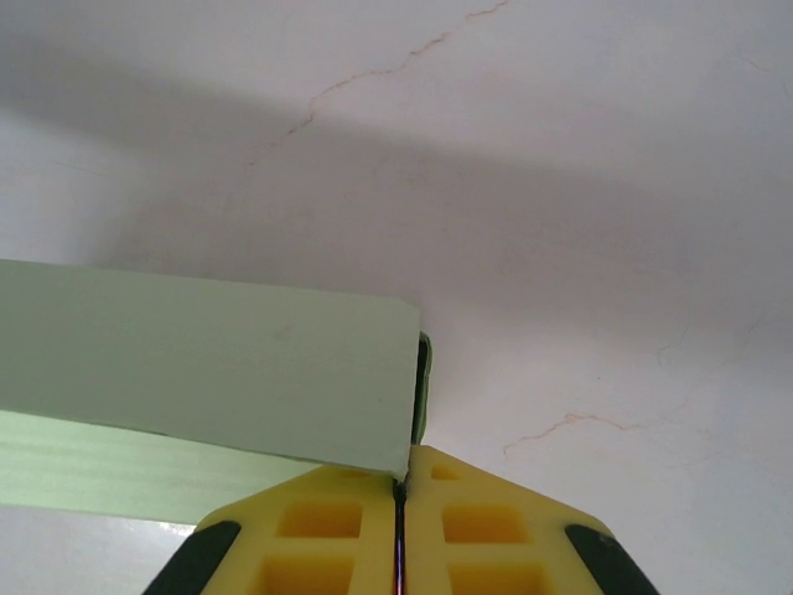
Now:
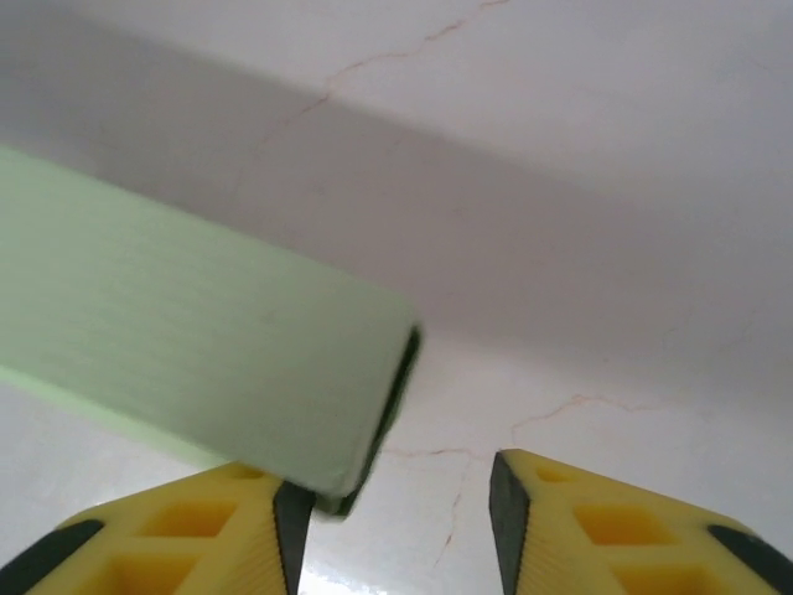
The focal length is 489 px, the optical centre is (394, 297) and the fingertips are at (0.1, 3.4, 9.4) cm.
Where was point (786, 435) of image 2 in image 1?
out of view
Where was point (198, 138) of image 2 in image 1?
[185, 164]
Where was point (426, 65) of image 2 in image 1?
[412, 80]
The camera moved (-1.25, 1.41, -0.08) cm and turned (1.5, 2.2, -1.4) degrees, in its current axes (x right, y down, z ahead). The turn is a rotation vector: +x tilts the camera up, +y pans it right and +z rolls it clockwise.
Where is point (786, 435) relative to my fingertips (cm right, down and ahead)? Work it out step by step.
Same point in image 1: out of view, so can't triangulate
Estimated depth ≈ 19.3 cm
Right of the camera ≈ 15.7 cm
Down from the camera ≈ 5.5 cm
Offset = (right, down, depth) − fingertips = (15.7, 5.5, 19.3) − (0.1, 3.4, 9.4) = (15.6, 2.1, 9.9) cm
If I closed now, would that point be between the fingertips? no
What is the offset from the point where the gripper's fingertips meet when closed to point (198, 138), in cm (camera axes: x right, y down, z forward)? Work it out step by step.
Same point in image 1: (185, 164)
Lens distortion: small
With the camera's turn undone = (185, 164) rotated by (-1.5, -2.2, 1.4) degrees = (167, 170)
Shift in y = 170 − 138 = 32 px
Pixels from centre = 170 − 297 = -127 px
Depth = (focal length × move down − pixels from centre × move ahead) ÷ shift = (489 × 1.41 − (-127) × (-0.08)) ÷ 32 = (689.49 − 10.16) ÷ 32 = 679.33 ÷ 32 = 21.2 cm
Right of the camera = (x − centre x) × depth ÷ focal length = (198 − 394) × 21.2 ÷ 489 = -8.5 cm
Down from the camera = (y − centre y) × depth ÷ focal length = (138 − 297) × 21.2 ÷ 489 = -6.9 cm
Offset = (right, down, depth) − fingertips = (-8.5, -6.9, 21.2) − (0.1, 3.4, 9.4) = (-8.6, -10.3, 11.8) cm
If I closed now, would that point be between the fingertips? no
